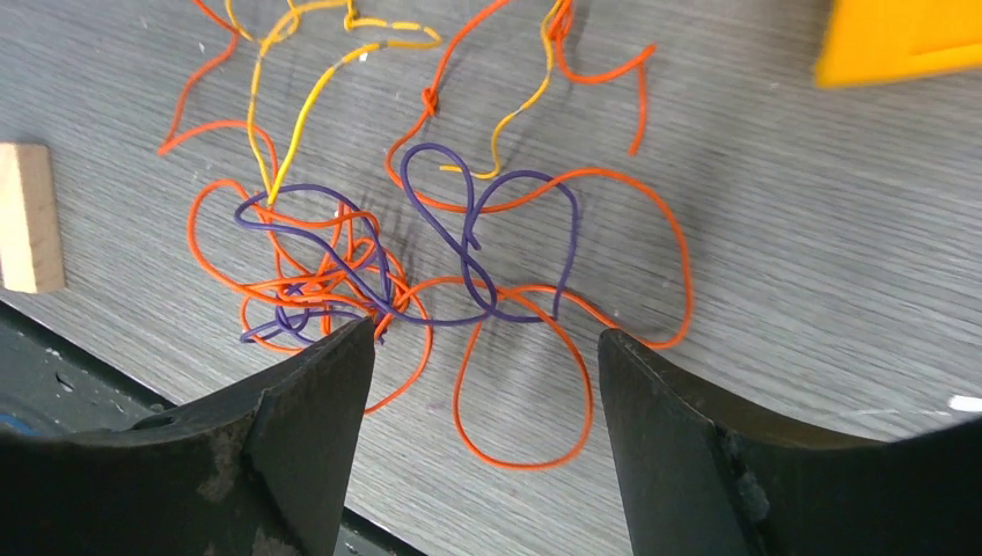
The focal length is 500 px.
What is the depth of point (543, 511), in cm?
19.6
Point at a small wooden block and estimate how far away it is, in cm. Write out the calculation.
Location: (31, 265)
Edge pixels: (32, 145), (32, 292)
Apparent size = 292 - 145 = 147 px
Actual size: about 7.4 cm
Depth = focal length * actual size / apparent size = 500 * 7.4 / 147 = 25.2 cm
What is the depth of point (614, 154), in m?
0.165
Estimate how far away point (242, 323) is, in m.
0.231
